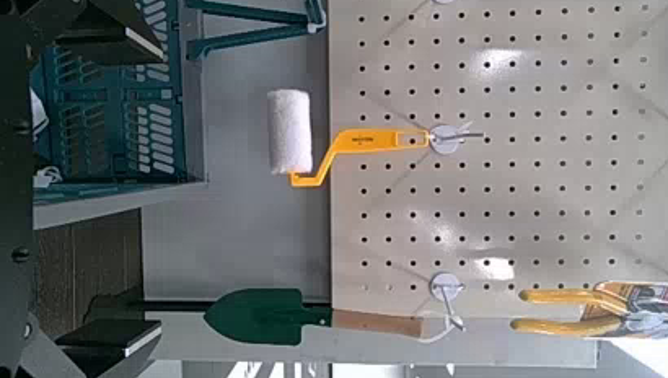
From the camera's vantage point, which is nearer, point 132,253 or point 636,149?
point 636,149

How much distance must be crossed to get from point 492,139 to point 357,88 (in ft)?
0.554

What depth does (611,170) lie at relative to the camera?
15.93 inches

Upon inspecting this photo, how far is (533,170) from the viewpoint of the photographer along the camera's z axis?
16.13 inches

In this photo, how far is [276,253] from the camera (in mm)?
462

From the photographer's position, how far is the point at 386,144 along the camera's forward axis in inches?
13.88

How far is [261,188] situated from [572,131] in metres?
0.380

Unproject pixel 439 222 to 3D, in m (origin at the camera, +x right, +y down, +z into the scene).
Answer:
(0.125, 0.040, 0.419)

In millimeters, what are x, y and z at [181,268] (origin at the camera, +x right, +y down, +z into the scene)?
(-205, 107, 473)

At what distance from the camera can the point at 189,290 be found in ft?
1.552

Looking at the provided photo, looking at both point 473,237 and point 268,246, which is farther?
point 268,246

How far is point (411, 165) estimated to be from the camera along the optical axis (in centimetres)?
42.2

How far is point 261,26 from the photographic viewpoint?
45.2 centimetres

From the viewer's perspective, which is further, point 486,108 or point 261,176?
point 261,176

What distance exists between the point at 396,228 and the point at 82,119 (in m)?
0.351

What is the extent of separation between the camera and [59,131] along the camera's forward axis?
32.9 cm

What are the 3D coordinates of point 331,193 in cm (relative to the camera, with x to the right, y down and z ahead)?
(-0.3, 0.5, 42.6)

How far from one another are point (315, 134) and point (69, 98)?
257 millimetres

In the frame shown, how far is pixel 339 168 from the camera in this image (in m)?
0.424

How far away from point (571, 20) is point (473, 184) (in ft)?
0.711

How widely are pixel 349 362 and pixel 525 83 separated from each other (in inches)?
16.03
